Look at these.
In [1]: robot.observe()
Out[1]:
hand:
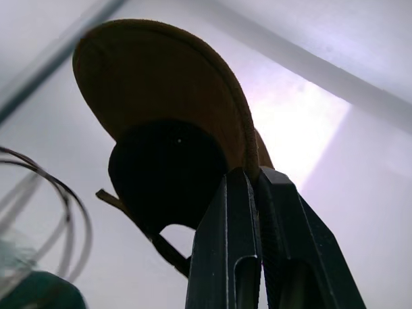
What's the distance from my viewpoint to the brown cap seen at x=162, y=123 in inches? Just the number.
6.0

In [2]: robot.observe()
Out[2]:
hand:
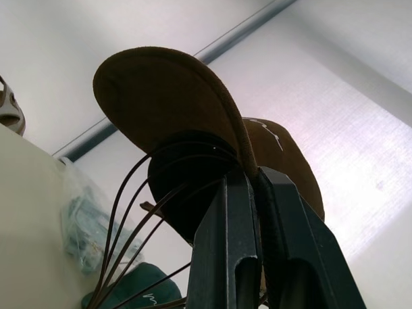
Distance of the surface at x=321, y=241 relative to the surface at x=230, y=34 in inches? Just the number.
38.8

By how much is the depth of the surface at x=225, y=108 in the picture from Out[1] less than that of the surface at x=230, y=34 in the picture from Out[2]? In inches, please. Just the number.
33.1

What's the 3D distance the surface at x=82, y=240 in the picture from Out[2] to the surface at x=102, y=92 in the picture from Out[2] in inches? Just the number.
16.1

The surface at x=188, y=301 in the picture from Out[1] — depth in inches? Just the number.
2.3

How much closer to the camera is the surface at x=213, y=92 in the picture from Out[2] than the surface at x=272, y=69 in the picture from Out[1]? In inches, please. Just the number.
26.4

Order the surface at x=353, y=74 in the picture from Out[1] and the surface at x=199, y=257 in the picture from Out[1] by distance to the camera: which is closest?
surface at x=199, y=257 in the picture from Out[1]

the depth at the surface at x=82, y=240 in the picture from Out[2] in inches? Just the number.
18.4

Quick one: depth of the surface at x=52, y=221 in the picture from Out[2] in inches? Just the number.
19.1

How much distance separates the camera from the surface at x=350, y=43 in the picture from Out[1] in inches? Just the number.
27.5

